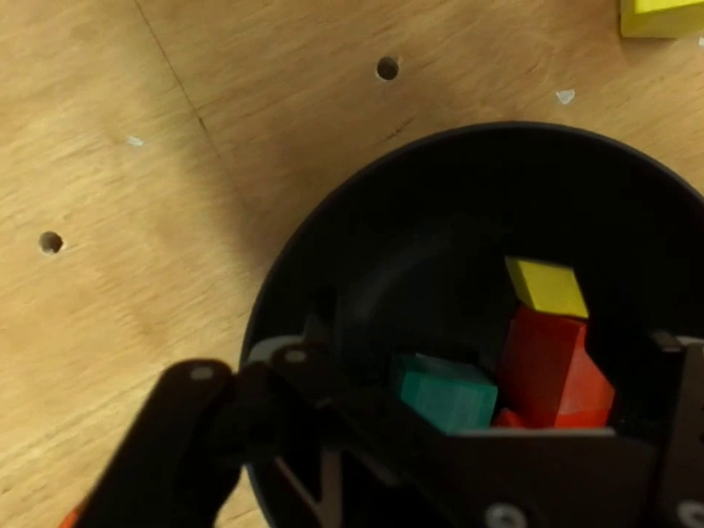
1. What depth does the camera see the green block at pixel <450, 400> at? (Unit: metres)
approximately 0.203 m
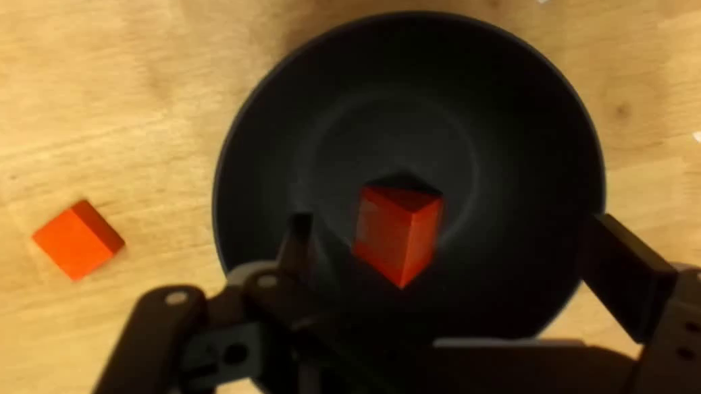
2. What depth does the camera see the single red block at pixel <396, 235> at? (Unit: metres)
approximately 0.256 m
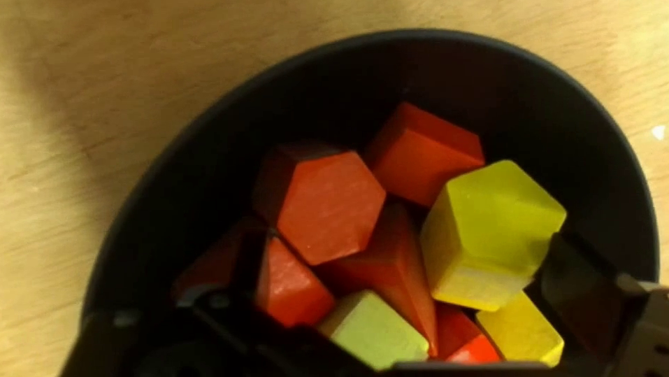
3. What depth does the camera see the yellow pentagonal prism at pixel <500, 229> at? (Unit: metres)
approximately 0.162 m
